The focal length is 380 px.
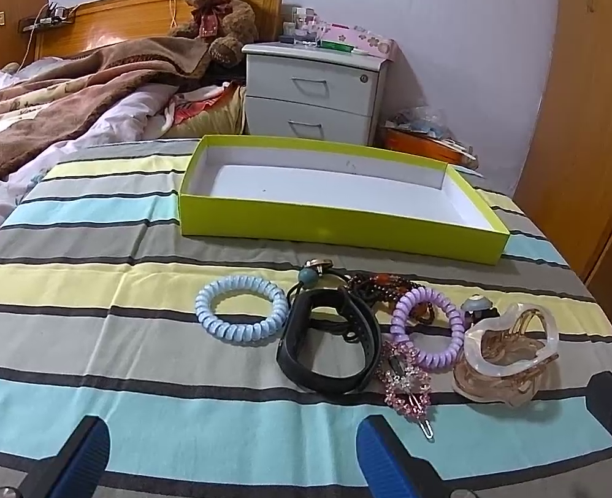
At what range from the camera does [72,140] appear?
0.603 m

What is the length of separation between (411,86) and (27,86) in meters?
1.436

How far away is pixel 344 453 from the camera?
15.6 centimetres

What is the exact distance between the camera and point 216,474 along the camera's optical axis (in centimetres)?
13.7

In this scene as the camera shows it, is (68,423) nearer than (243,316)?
Yes

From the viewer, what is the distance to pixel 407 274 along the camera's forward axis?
0.280m

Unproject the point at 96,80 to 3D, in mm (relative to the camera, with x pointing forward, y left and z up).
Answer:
(952, 599, 551)

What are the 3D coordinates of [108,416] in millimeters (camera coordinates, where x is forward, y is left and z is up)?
(148, 93, -78)

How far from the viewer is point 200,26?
1147 millimetres

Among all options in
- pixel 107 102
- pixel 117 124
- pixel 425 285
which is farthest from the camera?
pixel 107 102

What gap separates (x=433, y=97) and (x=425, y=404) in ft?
4.788

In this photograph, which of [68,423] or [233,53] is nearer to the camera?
[68,423]

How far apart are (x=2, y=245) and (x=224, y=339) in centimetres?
22.1

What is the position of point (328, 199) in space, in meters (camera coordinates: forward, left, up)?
(0.356, -0.022, 0.046)

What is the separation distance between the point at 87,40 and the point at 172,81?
1.117 meters

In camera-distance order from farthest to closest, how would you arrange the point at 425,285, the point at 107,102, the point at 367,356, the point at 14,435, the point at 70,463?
the point at 107,102
the point at 425,285
the point at 367,356
the point at 14,435
the point at 70,463

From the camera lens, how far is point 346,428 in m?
0.168

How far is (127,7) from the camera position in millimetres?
1417

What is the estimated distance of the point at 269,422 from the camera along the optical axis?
0.540 feet

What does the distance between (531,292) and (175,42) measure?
1260 mm

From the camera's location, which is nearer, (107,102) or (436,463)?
(436,463)

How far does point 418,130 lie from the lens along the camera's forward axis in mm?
1345

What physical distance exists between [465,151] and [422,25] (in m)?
0.517
